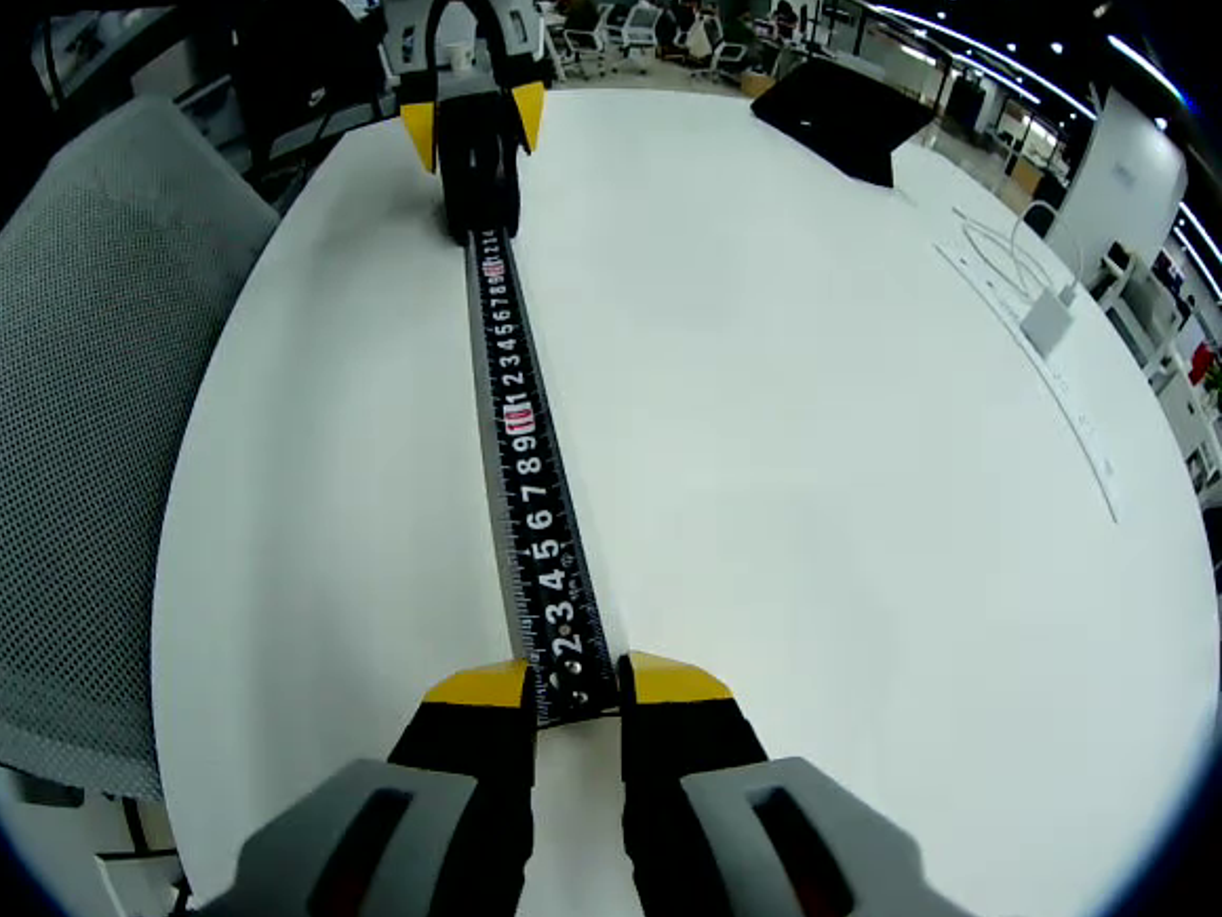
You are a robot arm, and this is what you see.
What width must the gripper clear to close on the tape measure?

My estimate is 2.6cm.

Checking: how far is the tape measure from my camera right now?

It's 13.4cm away.

